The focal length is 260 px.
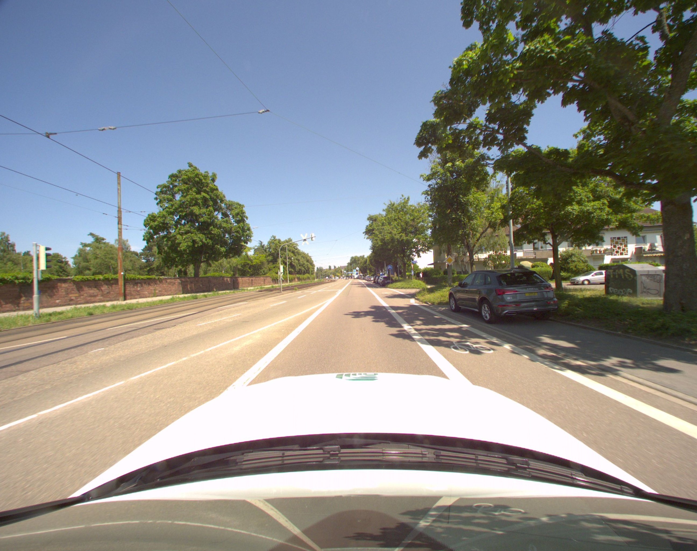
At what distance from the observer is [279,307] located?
14.3 m

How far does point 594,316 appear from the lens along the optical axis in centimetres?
712

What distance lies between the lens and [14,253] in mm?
72496

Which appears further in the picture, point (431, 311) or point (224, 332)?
point (431, 311)

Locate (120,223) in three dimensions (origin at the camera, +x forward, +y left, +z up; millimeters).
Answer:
(21976, 19585, 4226)

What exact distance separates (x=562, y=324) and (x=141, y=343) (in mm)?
11414

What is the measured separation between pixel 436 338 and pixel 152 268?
96597 millimetres

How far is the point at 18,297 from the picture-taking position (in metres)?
15.7

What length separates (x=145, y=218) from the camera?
97.8 ft

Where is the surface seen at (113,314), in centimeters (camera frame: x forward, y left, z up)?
(1411, 1297, -218)

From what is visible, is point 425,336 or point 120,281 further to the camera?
point 120,281

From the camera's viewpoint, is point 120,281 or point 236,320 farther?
point 120,281

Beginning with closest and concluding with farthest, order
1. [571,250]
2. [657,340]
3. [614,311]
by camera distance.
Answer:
[657,340] < [614,311] < [571,250]

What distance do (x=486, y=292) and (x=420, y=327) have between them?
7.91ft

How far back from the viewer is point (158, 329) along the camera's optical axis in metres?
9.14

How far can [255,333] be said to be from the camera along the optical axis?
7.50m

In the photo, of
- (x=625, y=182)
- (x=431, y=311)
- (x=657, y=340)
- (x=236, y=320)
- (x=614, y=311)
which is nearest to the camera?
(x=657, y=340)

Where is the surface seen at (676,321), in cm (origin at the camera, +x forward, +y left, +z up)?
(527, -652, -95)

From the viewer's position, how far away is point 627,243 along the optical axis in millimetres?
34854

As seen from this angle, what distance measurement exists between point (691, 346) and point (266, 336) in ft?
28.7

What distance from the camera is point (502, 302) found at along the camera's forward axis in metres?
7.50

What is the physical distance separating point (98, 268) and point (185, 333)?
88.0 metres

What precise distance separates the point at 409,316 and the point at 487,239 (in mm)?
25279
